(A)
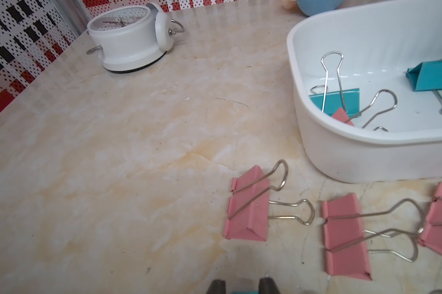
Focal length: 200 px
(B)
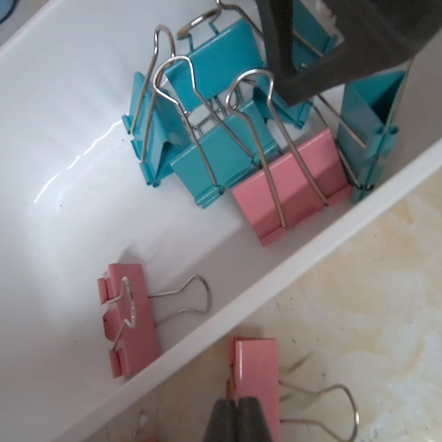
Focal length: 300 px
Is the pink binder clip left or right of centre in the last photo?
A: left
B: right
A
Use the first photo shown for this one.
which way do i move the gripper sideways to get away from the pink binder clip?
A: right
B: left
B
